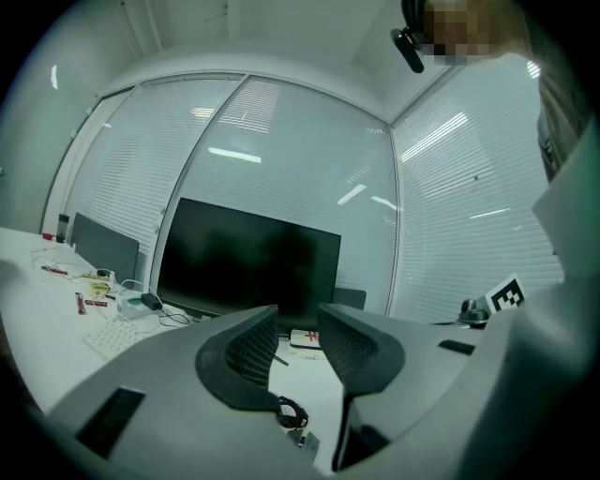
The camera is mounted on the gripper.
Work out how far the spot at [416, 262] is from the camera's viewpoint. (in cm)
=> 64.2 centimeters
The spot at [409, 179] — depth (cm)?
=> 77.5 centimeters
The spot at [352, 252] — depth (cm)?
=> 70.6 centimeters
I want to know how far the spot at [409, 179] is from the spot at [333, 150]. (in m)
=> 0.553 meters
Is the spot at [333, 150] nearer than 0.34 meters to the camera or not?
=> no
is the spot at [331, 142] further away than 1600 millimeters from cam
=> no
